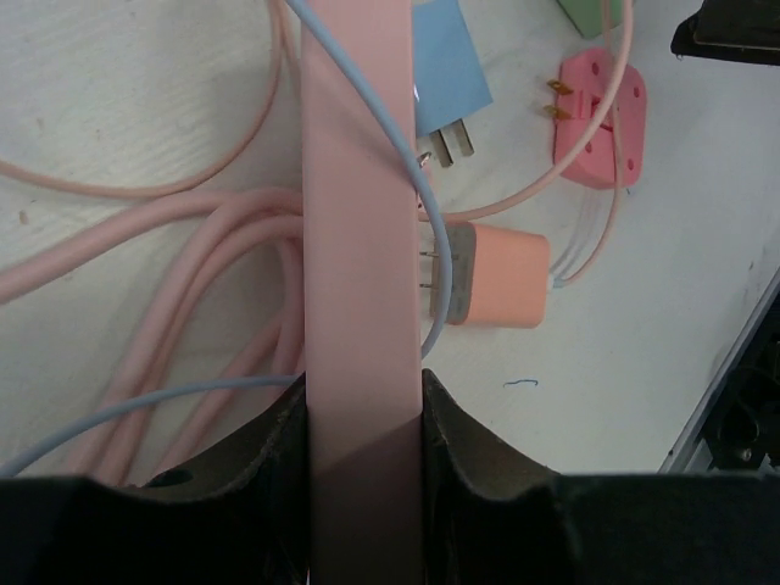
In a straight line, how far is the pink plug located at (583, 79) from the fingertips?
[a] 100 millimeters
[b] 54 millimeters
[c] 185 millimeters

c

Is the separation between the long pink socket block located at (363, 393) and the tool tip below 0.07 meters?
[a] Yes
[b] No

a

